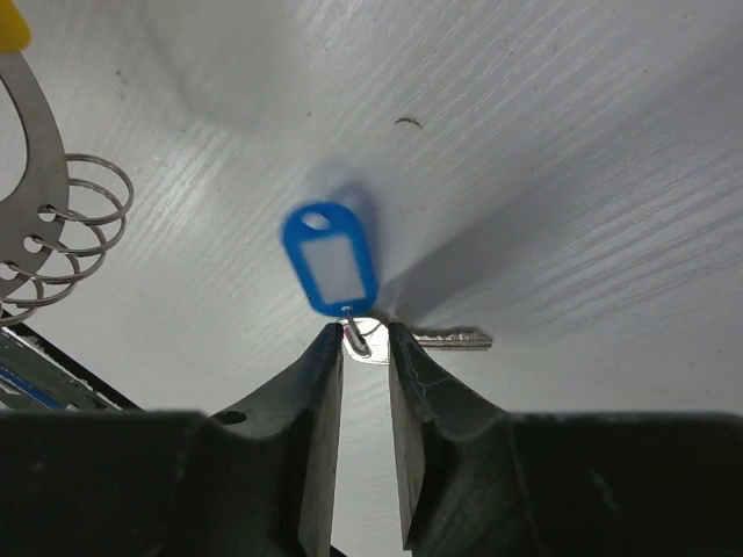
Relative to the camera, the yellow segment sits at a depth of 9.8 cm.
The blue-tagged key lies to the gripper's left.
Compared with the jaws, the yellow segment is off to the left.
Projected onto the approach axis, the distance from the fingertips to the blue-tagged key comes to 1.2 cm.
